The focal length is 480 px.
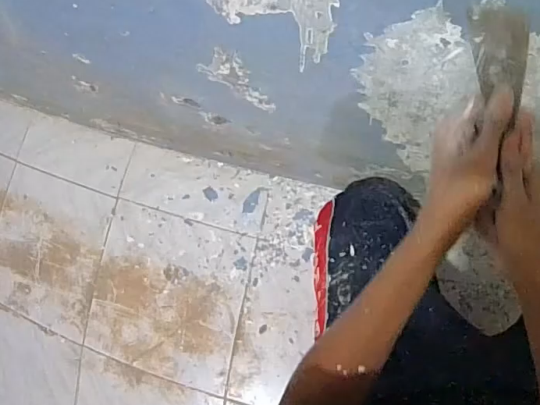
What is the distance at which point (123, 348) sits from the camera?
2.921 ft

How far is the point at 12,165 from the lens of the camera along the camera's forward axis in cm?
102.8

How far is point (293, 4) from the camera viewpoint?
1.297 feet

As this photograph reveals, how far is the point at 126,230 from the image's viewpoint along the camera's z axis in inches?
37.11

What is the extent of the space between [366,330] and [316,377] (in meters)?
0.069

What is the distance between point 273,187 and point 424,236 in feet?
1.841

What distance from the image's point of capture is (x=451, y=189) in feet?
1.207

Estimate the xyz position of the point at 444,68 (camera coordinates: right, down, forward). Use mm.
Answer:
(160, -125, 413)

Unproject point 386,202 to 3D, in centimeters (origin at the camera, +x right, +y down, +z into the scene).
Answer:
(17.0, 0.0, 68.7)

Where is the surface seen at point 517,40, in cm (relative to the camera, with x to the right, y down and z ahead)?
(18.2, -12.3, 31.2)

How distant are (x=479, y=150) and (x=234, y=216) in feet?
2.013

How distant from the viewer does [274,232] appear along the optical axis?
0.902 metres

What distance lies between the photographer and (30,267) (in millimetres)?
953

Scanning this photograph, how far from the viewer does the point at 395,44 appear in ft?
1.325

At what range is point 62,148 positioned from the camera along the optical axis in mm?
1030

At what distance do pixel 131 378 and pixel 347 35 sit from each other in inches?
29.84
